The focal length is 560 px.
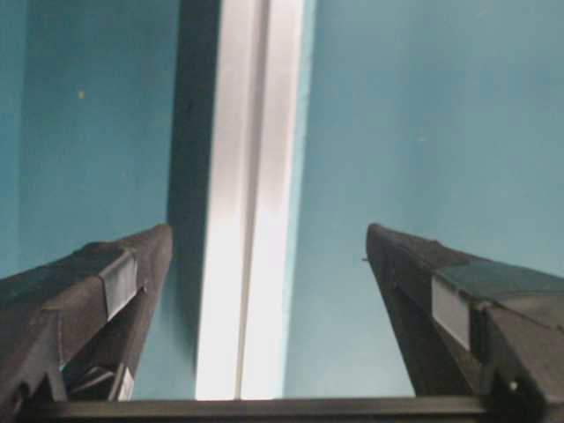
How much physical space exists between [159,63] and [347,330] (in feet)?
0.51

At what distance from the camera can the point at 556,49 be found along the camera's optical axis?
26.5 centimetres

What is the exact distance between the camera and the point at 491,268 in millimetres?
107

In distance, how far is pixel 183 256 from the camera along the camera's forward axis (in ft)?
0.86

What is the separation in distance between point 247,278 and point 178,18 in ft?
0.40

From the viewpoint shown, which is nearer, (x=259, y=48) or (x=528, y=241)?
(x=259, y=48)

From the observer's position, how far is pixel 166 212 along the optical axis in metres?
0.26

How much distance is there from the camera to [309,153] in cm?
26.3

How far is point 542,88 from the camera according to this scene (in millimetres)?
266

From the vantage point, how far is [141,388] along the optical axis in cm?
27.0

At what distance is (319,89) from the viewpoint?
0.26 metres

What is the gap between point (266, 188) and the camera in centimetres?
22.9

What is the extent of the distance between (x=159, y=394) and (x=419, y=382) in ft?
0.58

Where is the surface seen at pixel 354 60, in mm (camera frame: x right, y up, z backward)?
(38, 69, -260)

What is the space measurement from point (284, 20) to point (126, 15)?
7.8 cm

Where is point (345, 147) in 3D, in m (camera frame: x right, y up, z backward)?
(0.034, 0.028, -0.264)

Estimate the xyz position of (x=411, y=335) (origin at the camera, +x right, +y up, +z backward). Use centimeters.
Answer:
(3.3, -3.0, -13.4)

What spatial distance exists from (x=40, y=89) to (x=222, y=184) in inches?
3.91

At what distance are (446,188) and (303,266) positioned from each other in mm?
78
